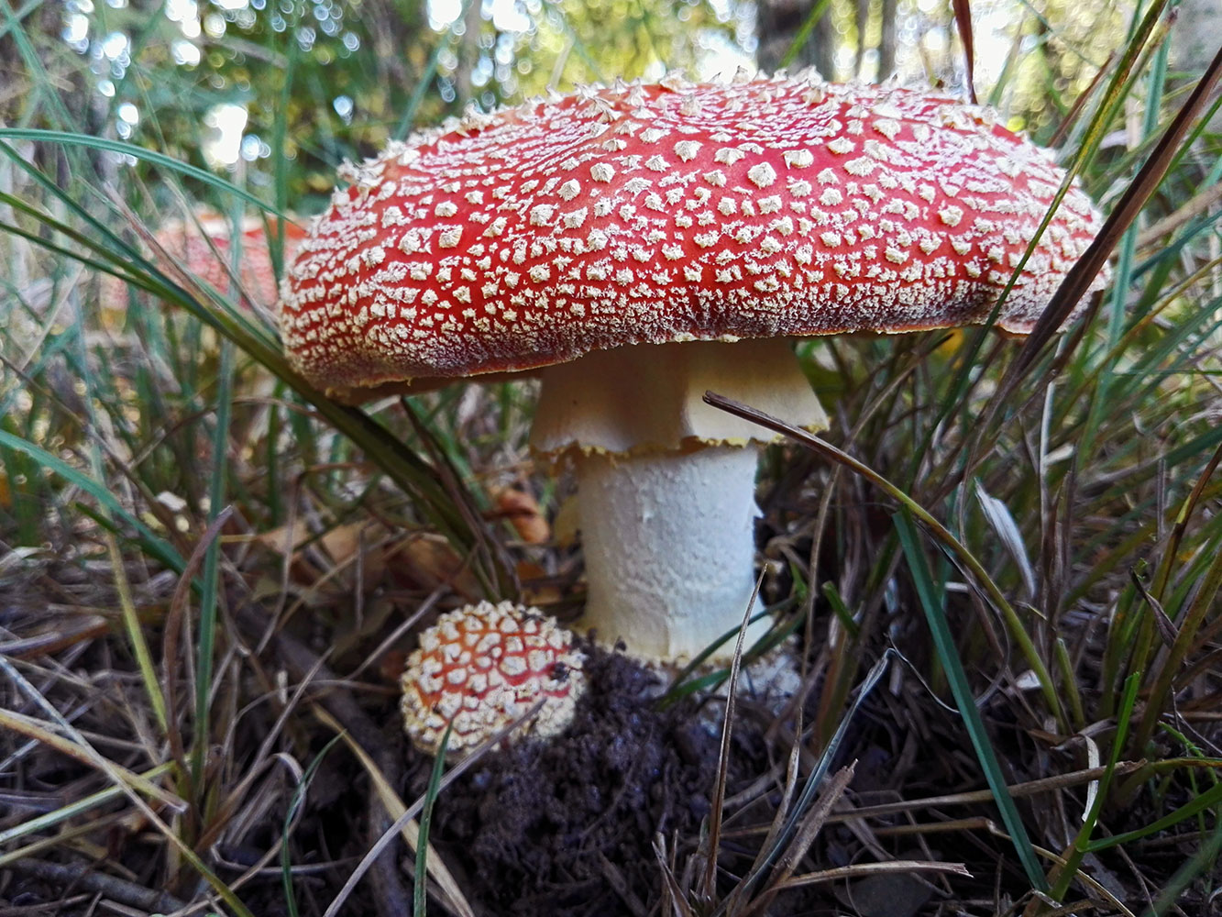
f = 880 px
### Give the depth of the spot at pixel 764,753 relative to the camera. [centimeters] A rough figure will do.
17

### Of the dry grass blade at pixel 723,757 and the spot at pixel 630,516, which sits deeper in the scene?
spot at pixel 630,516

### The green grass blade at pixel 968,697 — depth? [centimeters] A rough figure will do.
13

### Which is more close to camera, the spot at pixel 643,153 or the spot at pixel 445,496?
spot at pixel 643,153

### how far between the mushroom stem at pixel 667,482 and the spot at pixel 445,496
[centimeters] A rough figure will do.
5

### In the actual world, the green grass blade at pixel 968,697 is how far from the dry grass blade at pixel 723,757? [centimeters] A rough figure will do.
4

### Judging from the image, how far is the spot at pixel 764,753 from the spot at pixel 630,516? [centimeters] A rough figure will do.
6

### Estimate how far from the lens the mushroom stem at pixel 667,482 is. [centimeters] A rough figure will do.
19

